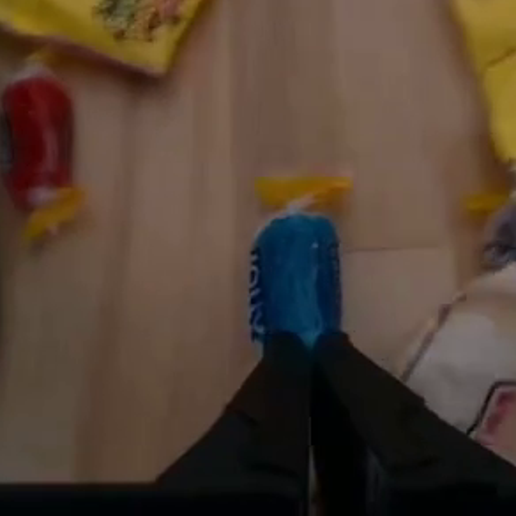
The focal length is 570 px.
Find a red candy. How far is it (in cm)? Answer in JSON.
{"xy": [37, 136], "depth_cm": 13.6}
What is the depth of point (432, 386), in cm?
9.7
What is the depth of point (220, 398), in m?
0.12
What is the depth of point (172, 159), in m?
0.14
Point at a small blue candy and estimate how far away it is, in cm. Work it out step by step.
Position in the image: (292, 281)
Endpoints: (250, 279), (340, 279)
Apparent size = 340 - 250 = 90 px
Real size ~ 1.8 cm
Distance = focal length * real size / apparent size = 570 * 1.8 / 90 = 11.4 cm
